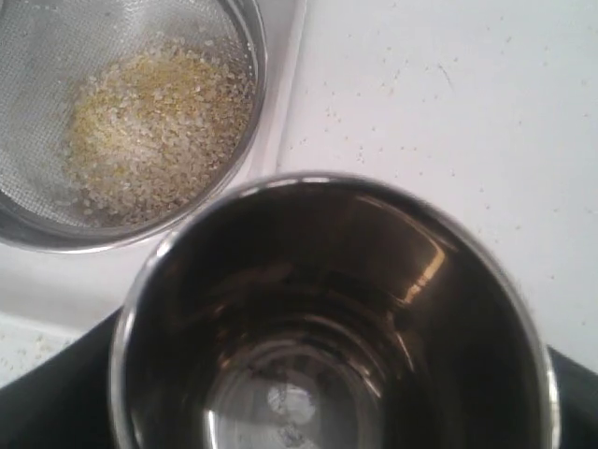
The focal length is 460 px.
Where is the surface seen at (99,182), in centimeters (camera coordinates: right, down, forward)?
(-12.7, -1.4, 29.8)

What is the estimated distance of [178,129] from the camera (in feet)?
0.965

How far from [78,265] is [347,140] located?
0.190m

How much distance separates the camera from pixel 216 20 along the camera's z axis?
0.302m

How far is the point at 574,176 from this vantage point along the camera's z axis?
0.291m

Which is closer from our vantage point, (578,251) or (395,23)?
(578,251)

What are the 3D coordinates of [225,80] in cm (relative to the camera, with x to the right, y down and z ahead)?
(-4.7, -8.0, 30.0)

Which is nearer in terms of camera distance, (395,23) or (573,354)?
(573,354)

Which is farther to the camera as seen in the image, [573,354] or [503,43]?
[503,43]

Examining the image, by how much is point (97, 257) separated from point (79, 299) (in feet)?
0.092

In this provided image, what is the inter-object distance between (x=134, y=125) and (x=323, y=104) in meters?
0.125

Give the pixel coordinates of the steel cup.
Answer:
(327,319)

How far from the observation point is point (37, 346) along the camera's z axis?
0.293 meters

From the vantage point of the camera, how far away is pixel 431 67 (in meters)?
0.306

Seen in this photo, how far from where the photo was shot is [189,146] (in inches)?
11.45

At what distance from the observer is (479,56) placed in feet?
1.003

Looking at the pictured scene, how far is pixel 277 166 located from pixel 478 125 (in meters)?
0.133

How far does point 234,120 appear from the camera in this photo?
0.293 meters
